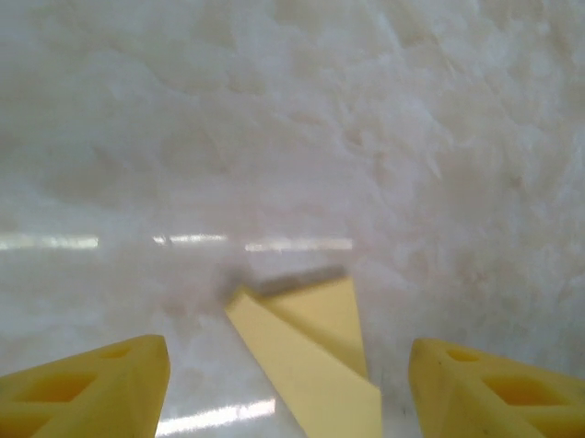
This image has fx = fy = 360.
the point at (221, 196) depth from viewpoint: 191 mm.
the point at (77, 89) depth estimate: 163 mm.
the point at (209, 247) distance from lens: 189 mm.
